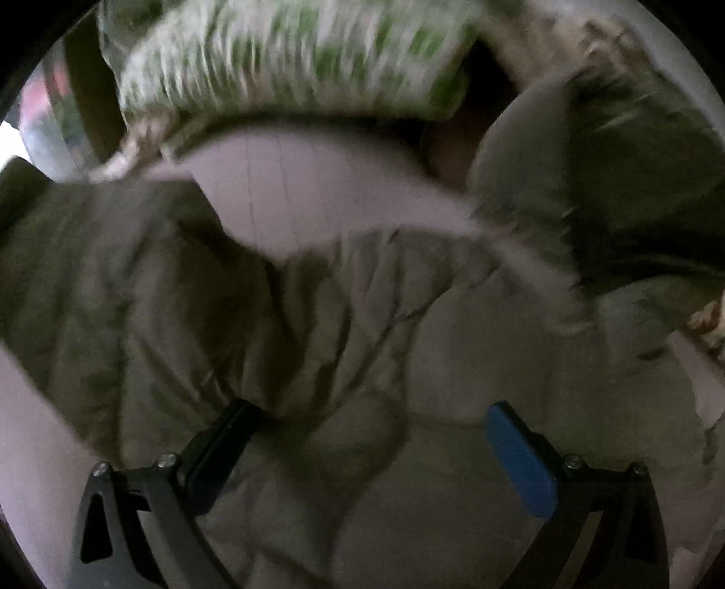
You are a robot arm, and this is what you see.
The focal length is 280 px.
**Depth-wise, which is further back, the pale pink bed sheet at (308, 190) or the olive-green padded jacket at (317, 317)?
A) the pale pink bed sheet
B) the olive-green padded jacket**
A

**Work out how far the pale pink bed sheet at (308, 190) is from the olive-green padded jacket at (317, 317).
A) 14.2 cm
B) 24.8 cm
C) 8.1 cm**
A

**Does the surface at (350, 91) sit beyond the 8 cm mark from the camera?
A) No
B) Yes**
B

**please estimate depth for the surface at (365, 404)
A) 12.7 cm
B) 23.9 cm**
A

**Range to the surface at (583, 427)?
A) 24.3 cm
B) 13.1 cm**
B

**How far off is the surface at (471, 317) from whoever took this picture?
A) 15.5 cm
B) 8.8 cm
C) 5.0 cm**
A

